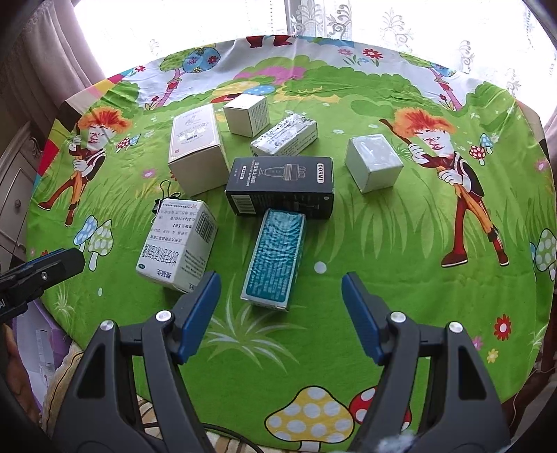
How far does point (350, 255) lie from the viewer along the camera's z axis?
0.545 feet

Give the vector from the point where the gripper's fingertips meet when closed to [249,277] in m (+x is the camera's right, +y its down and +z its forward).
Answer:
(-0.023, 0.004, 0.009)

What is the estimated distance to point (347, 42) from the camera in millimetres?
343

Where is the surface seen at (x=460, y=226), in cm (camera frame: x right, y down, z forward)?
(18.5, 1.1, 16.5)

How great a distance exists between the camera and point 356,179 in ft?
0.644

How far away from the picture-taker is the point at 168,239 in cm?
14.2

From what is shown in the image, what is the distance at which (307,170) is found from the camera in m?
0.162

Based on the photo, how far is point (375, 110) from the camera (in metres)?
0.269

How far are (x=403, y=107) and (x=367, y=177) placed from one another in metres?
0.210

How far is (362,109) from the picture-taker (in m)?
0.271

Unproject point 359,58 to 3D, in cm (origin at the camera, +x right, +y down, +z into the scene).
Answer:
(15.9, -32.5, 33.1)

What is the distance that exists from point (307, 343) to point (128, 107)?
21.00 inches

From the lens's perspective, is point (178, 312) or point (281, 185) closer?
point (178, 312)

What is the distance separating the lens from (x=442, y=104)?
0.884 ft

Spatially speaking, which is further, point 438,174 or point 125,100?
point 125,100

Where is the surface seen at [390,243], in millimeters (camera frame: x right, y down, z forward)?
(93, 23, 168)

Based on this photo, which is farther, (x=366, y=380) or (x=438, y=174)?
(x=438, y=174)

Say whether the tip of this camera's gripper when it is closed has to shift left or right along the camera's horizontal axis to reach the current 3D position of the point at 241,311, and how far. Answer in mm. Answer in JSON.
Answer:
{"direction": "left", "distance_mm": 32}

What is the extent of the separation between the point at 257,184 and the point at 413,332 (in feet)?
0.451

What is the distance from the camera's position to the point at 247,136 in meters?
0.253

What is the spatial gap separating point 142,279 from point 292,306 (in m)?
0.143

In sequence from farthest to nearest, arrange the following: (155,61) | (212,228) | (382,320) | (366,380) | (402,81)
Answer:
1. (155,61)
2. (402,81)
3. (212,228)
4. (366,380)
5. (382,320)

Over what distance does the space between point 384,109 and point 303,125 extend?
0.513ft

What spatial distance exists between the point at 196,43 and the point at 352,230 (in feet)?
1.991

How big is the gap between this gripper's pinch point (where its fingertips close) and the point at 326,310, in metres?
0.049

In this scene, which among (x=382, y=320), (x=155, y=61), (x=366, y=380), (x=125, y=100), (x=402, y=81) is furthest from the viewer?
(x=155, y=61)

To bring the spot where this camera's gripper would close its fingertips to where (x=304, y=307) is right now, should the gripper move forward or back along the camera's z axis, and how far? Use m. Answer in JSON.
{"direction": "forward", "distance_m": 0.019}
